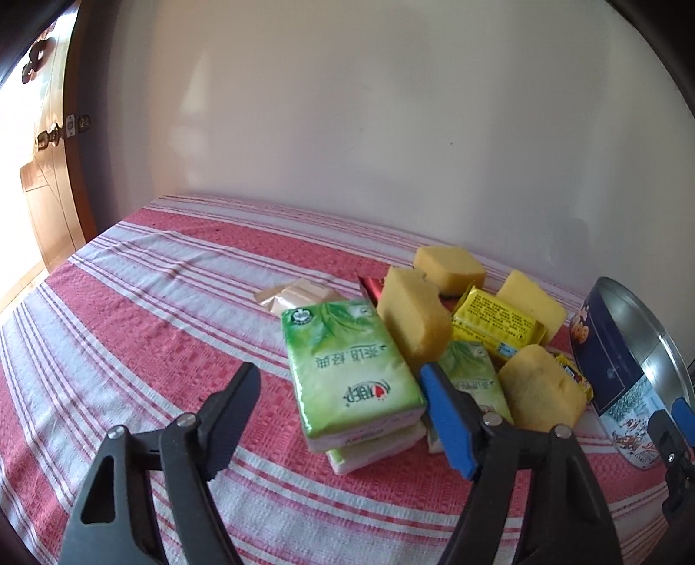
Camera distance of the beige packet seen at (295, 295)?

19.2 centimeters

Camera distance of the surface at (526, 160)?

24.2 centimeters

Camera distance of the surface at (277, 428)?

13.4 centimeters

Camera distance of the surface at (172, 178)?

39.7 centimeters

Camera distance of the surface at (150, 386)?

13.6 centimeters

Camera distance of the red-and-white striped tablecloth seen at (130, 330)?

16.6 centimeters

